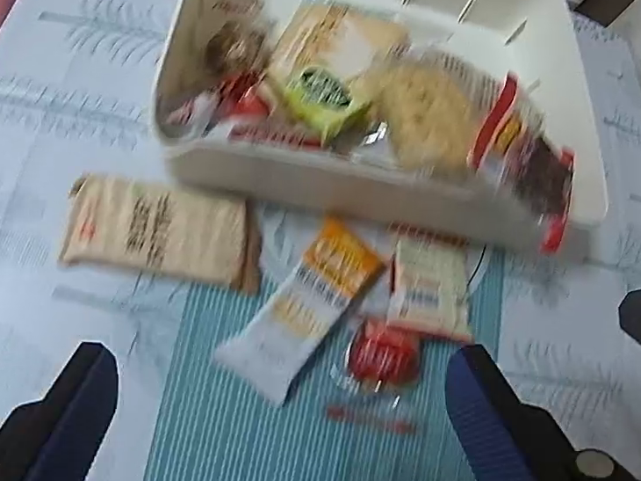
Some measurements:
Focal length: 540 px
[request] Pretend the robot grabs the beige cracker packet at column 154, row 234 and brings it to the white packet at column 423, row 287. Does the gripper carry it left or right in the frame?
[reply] right
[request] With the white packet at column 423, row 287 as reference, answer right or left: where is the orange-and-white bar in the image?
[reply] left
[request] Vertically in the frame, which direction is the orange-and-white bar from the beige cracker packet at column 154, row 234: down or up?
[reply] down
